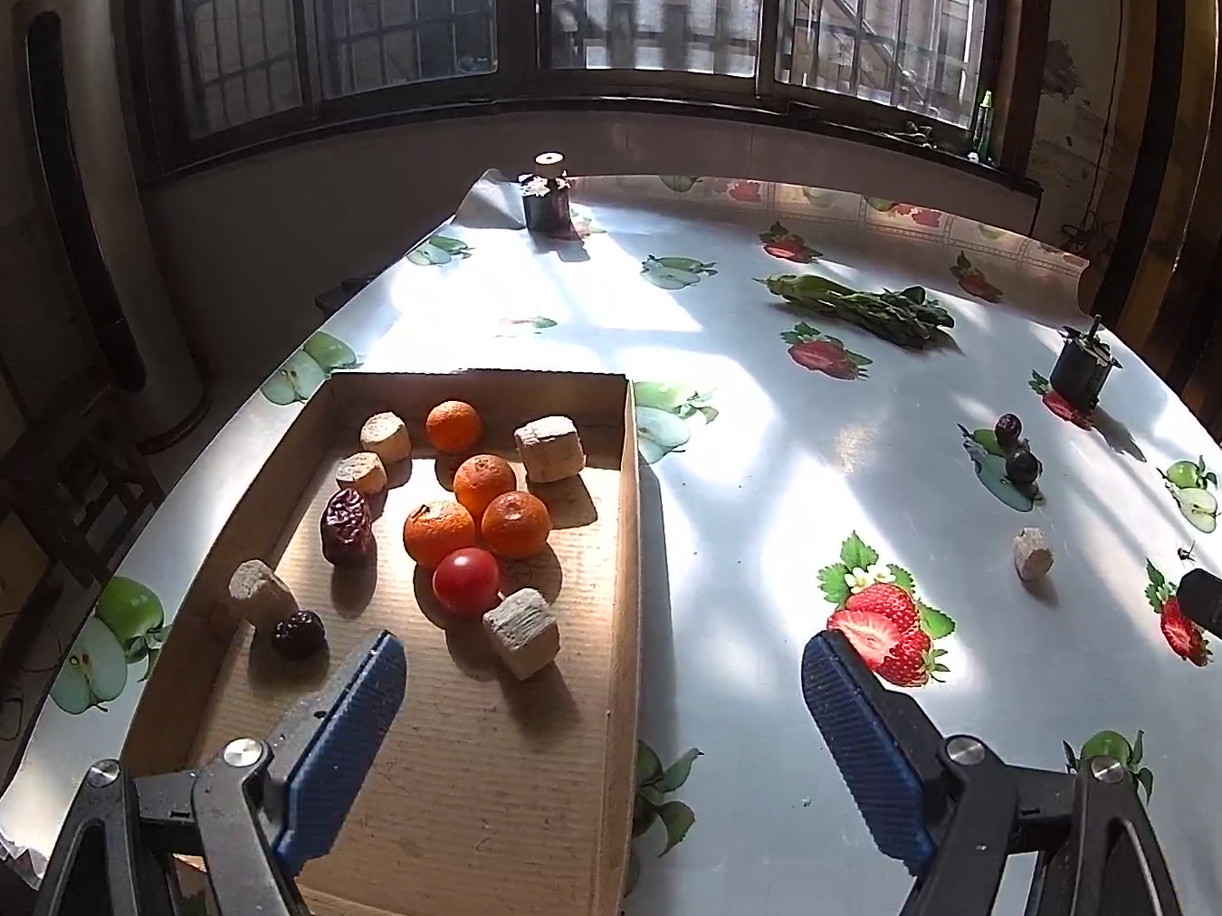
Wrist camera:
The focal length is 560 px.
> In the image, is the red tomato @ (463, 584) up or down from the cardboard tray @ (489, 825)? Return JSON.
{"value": "up"}
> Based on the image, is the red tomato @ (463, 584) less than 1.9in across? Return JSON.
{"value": true}
